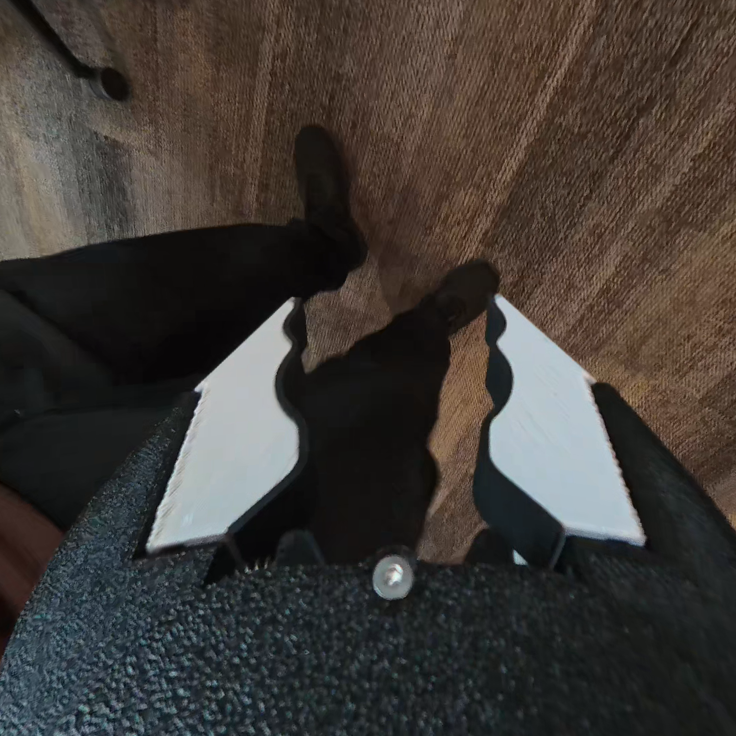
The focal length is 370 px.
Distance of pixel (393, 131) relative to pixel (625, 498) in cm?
76.8

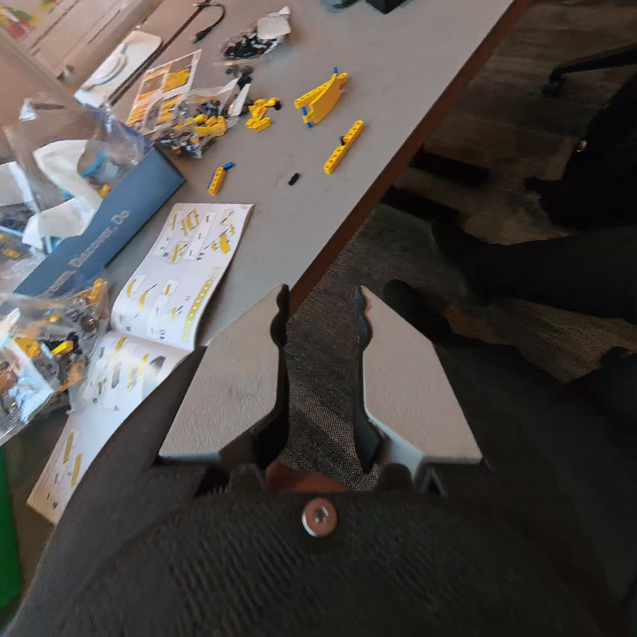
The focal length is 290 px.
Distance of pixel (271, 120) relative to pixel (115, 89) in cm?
42.3

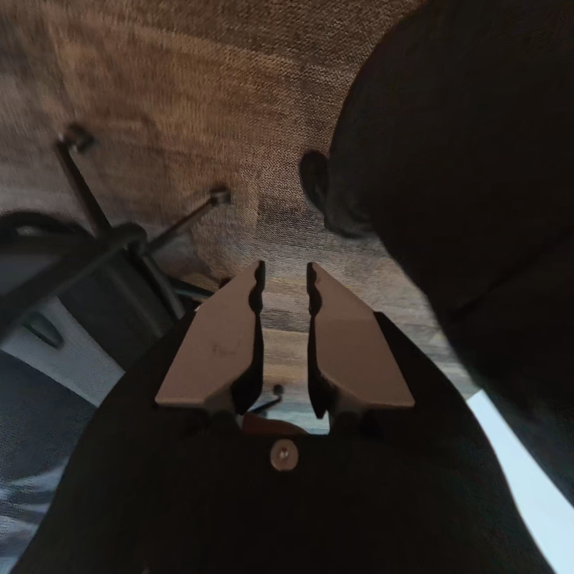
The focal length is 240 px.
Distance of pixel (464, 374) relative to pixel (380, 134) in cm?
188.6

